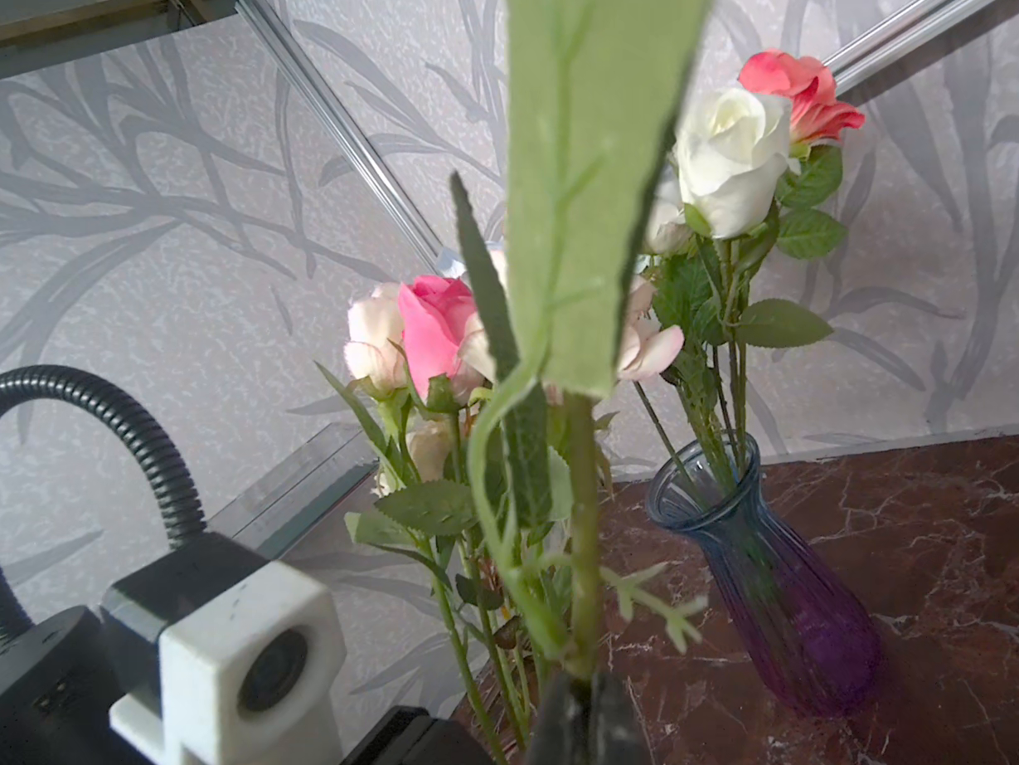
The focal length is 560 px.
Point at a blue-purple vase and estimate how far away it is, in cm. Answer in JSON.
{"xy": [765, 591], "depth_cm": 44.2}
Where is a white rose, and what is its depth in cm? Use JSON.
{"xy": [732, 153], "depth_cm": 22.6}
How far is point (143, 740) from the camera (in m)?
0.13
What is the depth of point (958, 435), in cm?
63.2
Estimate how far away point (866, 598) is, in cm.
53.2
